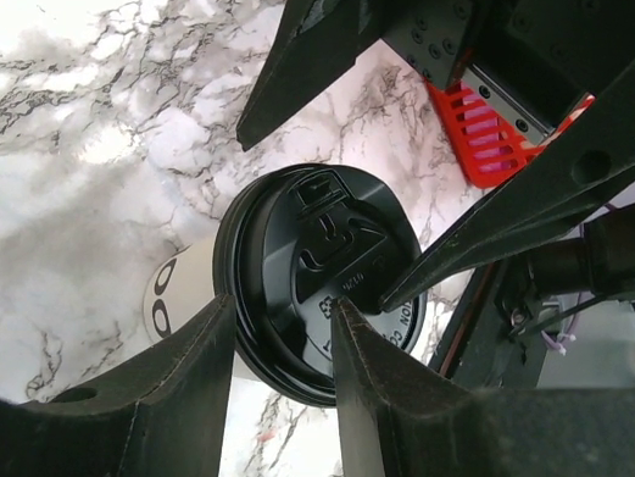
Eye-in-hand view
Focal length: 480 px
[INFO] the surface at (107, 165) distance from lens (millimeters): 241
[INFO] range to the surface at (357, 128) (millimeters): 399
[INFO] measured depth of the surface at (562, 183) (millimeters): 129
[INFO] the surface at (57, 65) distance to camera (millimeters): 233
